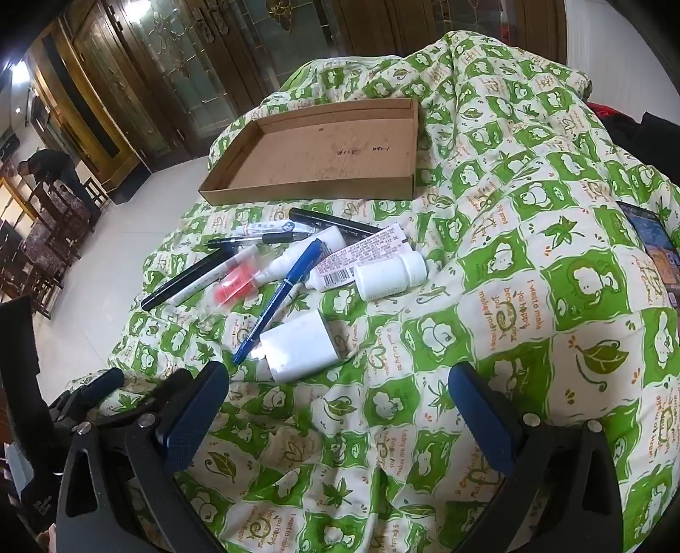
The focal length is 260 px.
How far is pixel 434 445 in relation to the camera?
0.119m

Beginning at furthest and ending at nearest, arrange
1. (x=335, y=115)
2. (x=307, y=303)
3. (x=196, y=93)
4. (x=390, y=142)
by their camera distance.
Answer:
(x=196, y=93) > (x=335, y=115) > (x=390, y=142) > (x=307, y=303)

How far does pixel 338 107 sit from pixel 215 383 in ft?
1.441

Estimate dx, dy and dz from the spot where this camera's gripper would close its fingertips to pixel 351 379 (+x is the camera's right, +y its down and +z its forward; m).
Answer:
(0.008, 0.035, 0.060)

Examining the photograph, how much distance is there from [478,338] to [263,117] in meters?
0.499

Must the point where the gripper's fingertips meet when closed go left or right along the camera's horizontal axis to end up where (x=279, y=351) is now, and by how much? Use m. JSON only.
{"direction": "left", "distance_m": 0.050}

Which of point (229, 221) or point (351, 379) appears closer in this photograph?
point (351, 379)

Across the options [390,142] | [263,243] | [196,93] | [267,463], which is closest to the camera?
[267,463]

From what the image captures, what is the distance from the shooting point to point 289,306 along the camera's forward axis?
0.248 meters

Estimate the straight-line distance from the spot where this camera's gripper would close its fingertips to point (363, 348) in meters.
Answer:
0.083

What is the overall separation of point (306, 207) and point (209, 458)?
0.285 meters

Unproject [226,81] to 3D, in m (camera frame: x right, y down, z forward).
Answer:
(-0.681, -1.237, 1.102)

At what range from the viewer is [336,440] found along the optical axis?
17.4 cm

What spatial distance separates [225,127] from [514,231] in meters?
1.927

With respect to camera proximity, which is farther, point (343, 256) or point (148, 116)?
point (148, 116)

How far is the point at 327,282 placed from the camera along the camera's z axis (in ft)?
0.787

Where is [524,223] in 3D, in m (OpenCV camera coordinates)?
(0.112, -0.037, 0.125)

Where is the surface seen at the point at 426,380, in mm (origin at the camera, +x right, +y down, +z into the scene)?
(54, 59, 148)

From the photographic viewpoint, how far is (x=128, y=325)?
11.00 inches

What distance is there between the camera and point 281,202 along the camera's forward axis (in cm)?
32.6

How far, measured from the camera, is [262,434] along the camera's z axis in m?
0.168

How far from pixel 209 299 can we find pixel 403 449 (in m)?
0.244

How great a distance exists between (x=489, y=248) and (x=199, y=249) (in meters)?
0.323

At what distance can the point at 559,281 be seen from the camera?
9.1cm

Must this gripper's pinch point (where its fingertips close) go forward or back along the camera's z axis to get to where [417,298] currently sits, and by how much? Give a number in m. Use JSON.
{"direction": "forward", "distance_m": 0.042}

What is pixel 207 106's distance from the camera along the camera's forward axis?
130.8cm

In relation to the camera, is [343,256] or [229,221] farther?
[229,221]
